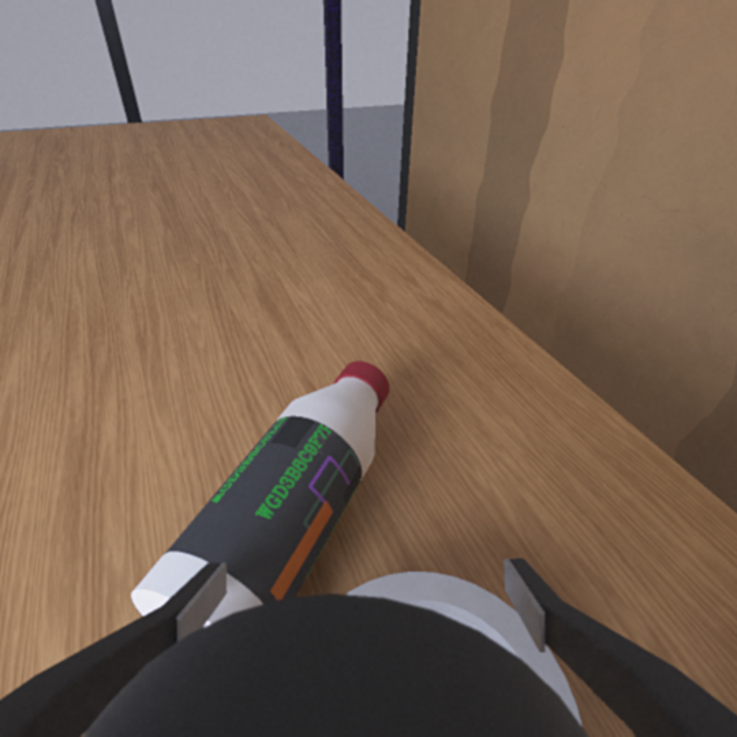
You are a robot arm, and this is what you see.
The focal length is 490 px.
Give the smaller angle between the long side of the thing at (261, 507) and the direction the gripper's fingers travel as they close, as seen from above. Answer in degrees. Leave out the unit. 67
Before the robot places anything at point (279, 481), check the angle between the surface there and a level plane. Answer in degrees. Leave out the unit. 11
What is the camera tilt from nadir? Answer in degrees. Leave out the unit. 51
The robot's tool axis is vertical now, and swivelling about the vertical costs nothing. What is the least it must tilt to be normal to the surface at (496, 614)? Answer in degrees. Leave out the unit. 0
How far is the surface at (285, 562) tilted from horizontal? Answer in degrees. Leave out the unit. 58
